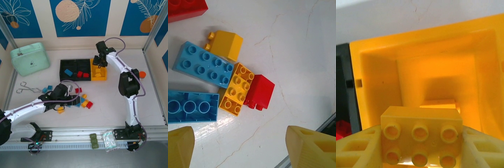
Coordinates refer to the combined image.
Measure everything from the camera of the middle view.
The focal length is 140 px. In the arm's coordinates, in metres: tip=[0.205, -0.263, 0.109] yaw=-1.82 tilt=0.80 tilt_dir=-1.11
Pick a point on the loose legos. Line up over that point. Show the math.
Loose legos: at (208, 65)
Going straight down, the gripper lands at: (196, 115)
Gap right in the image: about 0.012 m
Gap up in the image: about 0.054 m
Image right, in the arm's axes = (cos(yaw), sin(yaw)) = (cos(-1.82), sin(-1.82)) = (-0.247, -0.969)
Image up, in the arm's axes = (-sin(yaw), cos(yaw)) = (0.969, -0.247)
Move = gap right * image right + gap up * image up = 0.012 * (-0.247, -0.969) + 0.054 * (0.969, -0.247) = (0.049, -0.025) m
Goal = tip + move = (0.205, -0.263) + (0.049, -0.025) = (0.254, -0.288) m
Distance to move = sqrt(0.049^2 + (-0.025)^2) = 0.055 m
Lined up already (within 0.02 m)? 0.055 >= 0.02, so no
